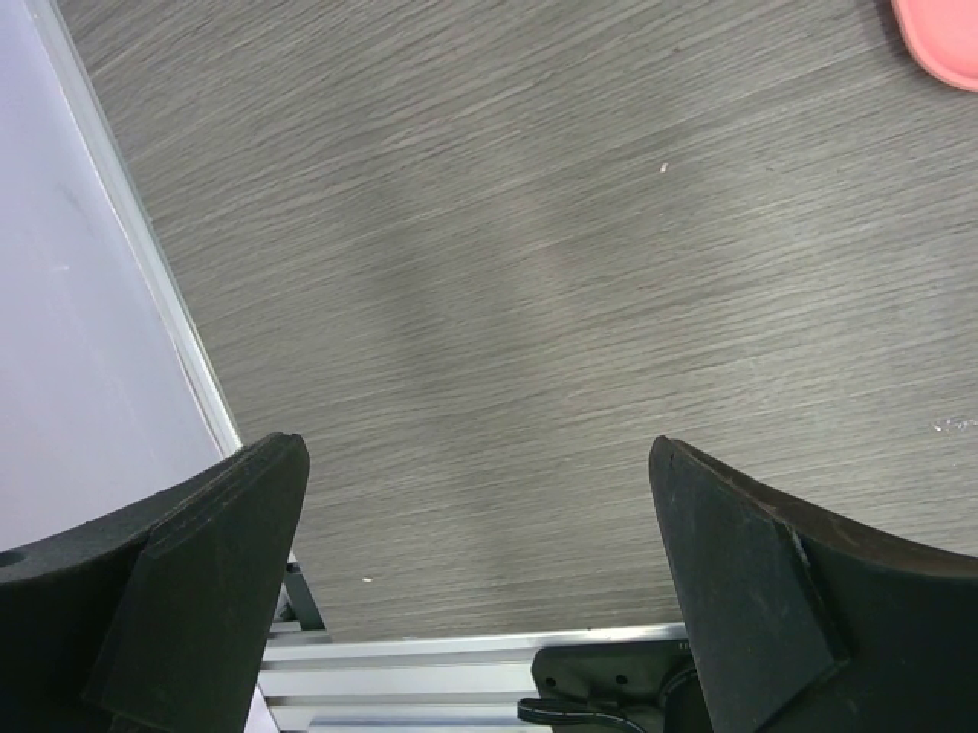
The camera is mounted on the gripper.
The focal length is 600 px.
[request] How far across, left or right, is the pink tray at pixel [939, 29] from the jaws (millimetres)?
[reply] Around 156 mm right.
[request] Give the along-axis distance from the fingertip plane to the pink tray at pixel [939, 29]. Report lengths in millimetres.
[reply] Around 134 mm to go.
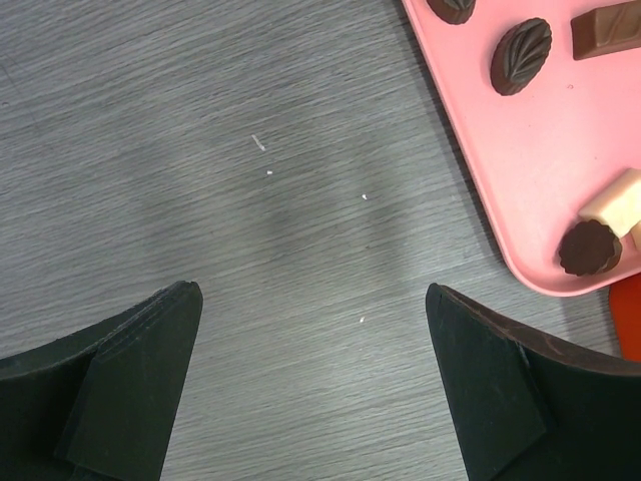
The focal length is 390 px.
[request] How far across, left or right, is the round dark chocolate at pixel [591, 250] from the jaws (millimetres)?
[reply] Around 144 mm right.
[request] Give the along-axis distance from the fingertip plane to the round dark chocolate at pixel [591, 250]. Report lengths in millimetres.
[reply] Around 44 mm to go.
